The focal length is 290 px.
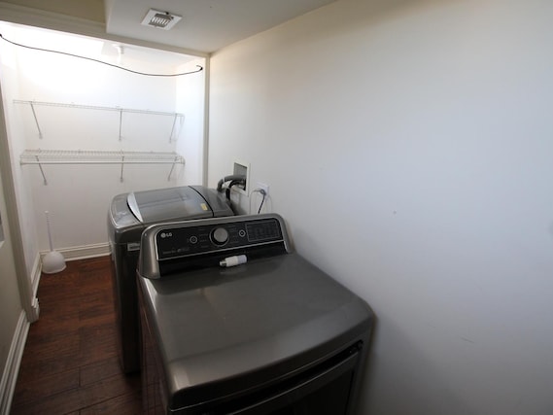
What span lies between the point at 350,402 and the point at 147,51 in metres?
2.41

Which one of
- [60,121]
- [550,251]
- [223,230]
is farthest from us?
[60,121]

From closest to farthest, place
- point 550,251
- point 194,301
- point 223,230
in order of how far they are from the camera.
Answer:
point 550,251, point 194,301, point 223,230

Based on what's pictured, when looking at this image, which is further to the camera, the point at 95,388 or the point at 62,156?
the point at 62,156

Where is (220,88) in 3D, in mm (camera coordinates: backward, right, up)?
(-2041, -397, 833)

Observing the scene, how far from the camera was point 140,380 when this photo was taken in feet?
5.43

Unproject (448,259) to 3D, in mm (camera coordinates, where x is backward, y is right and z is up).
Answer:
(-810, 474, -145)

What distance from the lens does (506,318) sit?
0.70m

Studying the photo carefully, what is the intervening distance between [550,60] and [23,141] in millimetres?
3211

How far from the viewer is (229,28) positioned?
150 centimetres

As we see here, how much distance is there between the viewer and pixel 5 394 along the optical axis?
55.3 inches

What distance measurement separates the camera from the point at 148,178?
3042 millimetres

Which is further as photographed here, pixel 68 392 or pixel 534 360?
pixel 68 392

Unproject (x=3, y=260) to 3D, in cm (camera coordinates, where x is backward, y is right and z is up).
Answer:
(-156, -148, -29)

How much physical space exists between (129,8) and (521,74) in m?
1.50

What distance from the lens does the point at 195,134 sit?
252cm

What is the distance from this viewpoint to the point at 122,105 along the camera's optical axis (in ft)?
9.10

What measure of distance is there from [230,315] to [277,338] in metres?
0.17

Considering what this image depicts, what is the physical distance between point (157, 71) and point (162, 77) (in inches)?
2.6

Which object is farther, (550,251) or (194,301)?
(194,301)

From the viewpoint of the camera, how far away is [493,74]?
2.26 ft

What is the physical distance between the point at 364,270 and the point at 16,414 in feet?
5.89

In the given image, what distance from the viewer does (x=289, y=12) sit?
4.01 ft
